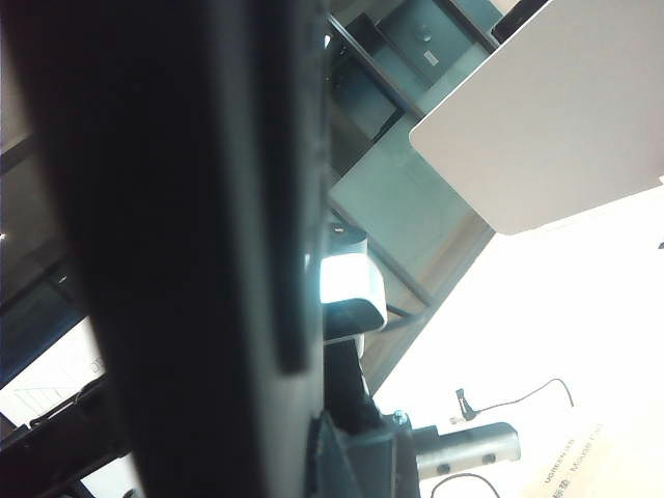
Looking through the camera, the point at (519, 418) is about 0.611 meters away.
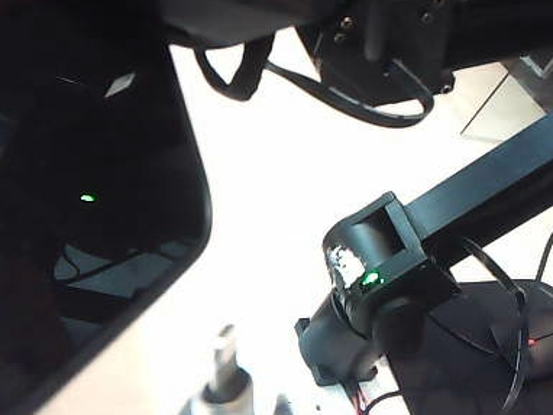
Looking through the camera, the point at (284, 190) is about 0.668 meters away.
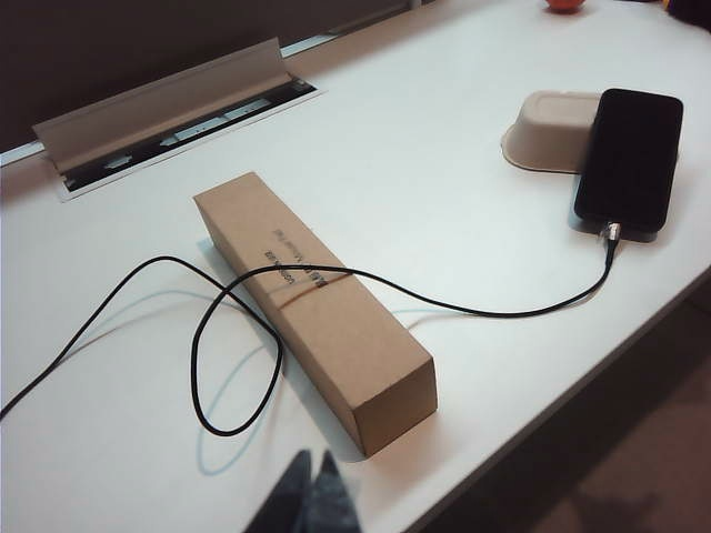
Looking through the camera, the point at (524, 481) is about 1.034 meters away.
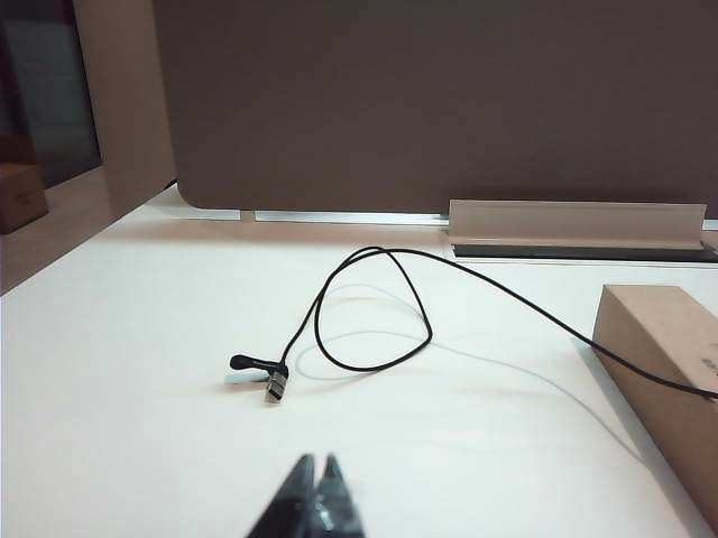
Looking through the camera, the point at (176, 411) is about 0.388 meters away.
